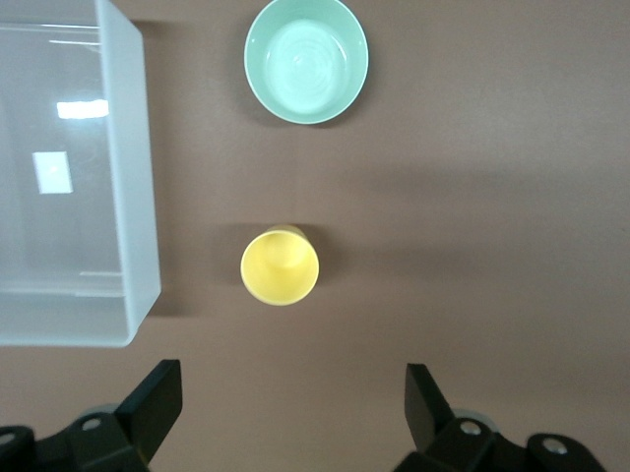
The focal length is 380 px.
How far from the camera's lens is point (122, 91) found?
345 millimetres

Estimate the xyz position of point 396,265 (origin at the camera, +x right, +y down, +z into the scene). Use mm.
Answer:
(95, 30, 466)

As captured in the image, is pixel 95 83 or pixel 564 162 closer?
pixel 95 83

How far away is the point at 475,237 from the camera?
0.462 metres

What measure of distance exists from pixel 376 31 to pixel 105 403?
0.565 m

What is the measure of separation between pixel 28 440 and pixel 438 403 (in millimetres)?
115

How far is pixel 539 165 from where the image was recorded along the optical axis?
443mm

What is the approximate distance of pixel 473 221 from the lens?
1.499 ft

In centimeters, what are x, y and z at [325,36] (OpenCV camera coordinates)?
(0.8, -21.5, 40.1)

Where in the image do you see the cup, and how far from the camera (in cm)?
(280, 267), 45.8 cm

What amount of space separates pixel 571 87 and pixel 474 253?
0.213 metres

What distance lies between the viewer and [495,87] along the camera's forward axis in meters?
0.420

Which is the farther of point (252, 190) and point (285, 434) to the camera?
point (285, 434)

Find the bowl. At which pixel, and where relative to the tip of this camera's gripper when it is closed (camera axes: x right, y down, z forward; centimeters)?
(306, 58), offset (-0.2, -25.7, 24.2)

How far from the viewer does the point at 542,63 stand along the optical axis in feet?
1.365

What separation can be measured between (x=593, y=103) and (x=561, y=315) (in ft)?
0.854

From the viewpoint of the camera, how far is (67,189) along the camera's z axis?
1.414 ft

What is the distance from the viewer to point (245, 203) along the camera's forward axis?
442mm

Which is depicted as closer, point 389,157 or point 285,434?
point 389,157
